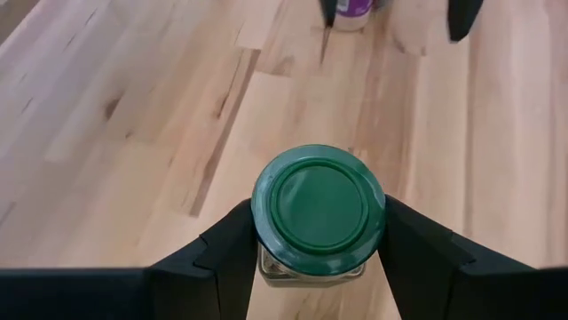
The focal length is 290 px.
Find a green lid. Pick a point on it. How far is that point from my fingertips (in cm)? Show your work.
Where the fingertips would meet: pixel (313, 213), depth ~ 11.0 cm
Green lid: pixel (318, 196), depth ~ 9.2 cm
Ahead = object depth - fingertip depth = 9.2 - 11.0 = -1.8 cm
Right of the fingertips ~ 0.0 cm
Down from the fingertips ~ -0.8 cm
Distance = sqrt(ahead**2 + right**2 + down**2) = sqrt((-1.8)**2 + 0.0**2 + (-0.8)**2) = 2.0 cm
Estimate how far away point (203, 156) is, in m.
0.277
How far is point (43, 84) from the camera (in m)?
0.323
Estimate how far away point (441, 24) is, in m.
0.328
